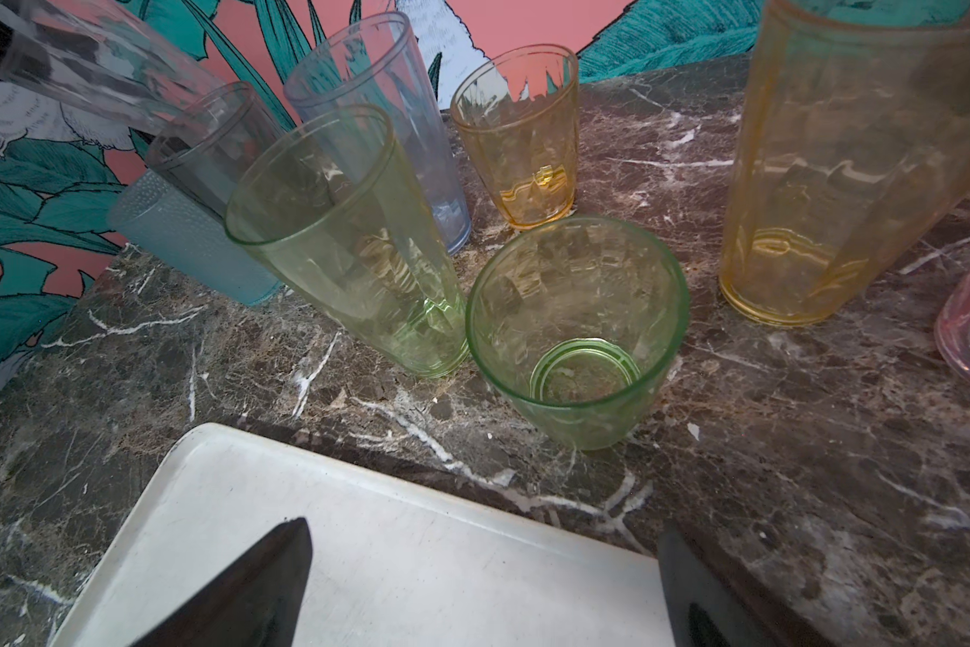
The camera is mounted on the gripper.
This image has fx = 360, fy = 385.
1. If the short green plastic tumbler at [576, 337] were moved to the other side of the pale teal tumbler at [192, 246], which way would it travel in the picture, left or right?
left
2. If the photo is rotated 180 degrees, on which side of the short green plastic tumbler at [576, 337] does the pale teal tumbler at [192, 246] appear, right or left?
right
